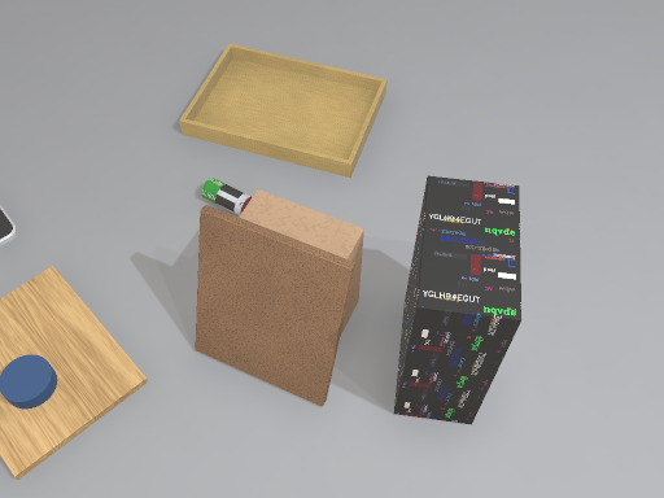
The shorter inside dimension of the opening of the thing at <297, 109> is 117 mm.
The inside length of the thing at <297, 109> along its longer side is 172 mm.
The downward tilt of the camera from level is 55 deg.
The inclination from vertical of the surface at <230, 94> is 90 deg.
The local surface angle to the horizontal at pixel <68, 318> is 0 deg.
